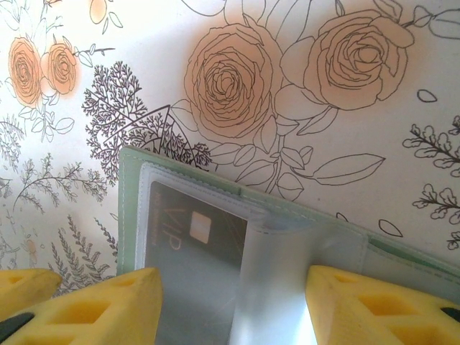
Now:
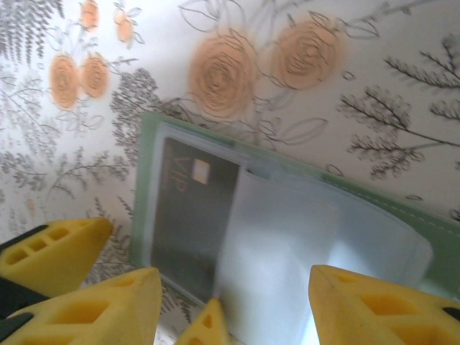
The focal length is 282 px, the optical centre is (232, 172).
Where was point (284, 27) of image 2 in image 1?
[328, 15]
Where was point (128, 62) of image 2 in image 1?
[102, 52]
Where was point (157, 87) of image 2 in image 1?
[140, 88]
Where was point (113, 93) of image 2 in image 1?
[86, 91]
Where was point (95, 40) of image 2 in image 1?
[61, 20]
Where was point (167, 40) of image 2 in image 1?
[153, 25]
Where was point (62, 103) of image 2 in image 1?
[25, 98]
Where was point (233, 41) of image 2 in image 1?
[248, 32]
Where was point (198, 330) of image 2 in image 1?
out of view
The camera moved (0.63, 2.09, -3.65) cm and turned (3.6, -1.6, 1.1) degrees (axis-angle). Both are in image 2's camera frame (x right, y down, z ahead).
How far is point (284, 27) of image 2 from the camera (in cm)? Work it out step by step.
Match in image 1: (328, 15)
Lens distortion: small
Without the rotation = (328, 15) rotated by (-3.6, 1.6, -1.1) degrees = (331, 34)
Disparity in x = 331 - 284 = 47 px
Pixels from centre = 331 - 232 = 99 px
Depth = (focal length * move right - pixels from centre * move ahead) / disparity = (282 * 0.63 - 99 * (-3.65)) / 47 = (177.66 - (-361.35)) / 47 = 539.01 / 47 = 11.5 cm
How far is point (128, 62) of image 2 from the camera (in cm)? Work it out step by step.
Match in image 1: (102, 52)
Lens distortion: small
Without the rotation = (102, 52) rotated by (-3.6, 1.6, -1.1) degrees = (112, 76)
Disparity in x = 112 - 128 = -16 px
Pixels from centre = 112 - 232 = -120 px
Depth = (focal length * move right - pixels from centre * move ahead) / disparity = (282 * 0.63 - (-120) * (-3.65)) / (-16) = (177.66 - 438) / (-16) = -260.34 / (-16) = 16.3 cm
